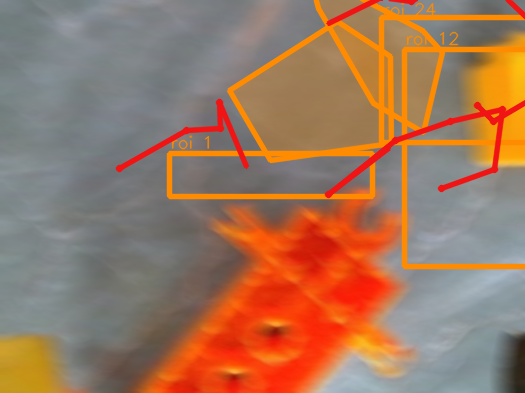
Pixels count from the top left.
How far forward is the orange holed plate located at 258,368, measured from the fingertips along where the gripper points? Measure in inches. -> 1.8
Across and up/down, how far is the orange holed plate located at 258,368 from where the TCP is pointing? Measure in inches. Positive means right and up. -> -0.1, -1.9
